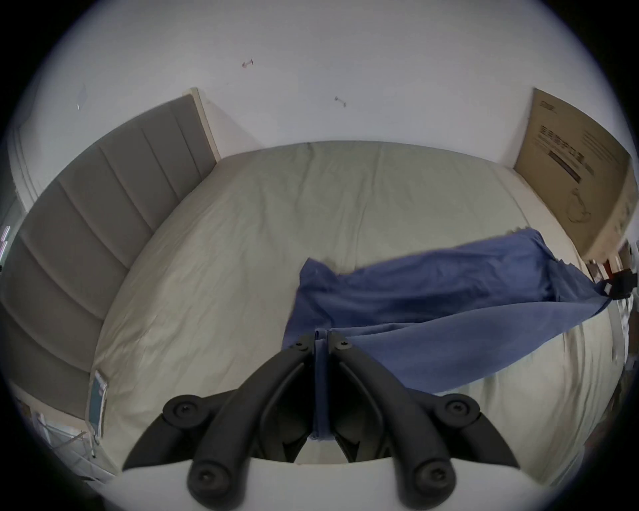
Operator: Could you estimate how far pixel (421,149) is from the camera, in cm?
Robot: 58.7 centimetres
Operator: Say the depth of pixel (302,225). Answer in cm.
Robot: 35.8 centimetres
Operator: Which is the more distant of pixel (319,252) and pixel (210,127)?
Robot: pixel (210,127)
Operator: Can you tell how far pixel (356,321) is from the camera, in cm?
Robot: 22.7 centimetres
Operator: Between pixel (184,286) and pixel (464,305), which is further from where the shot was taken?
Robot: pixel (184,286)
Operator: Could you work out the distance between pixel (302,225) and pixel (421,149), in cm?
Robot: 59.8 centimetres
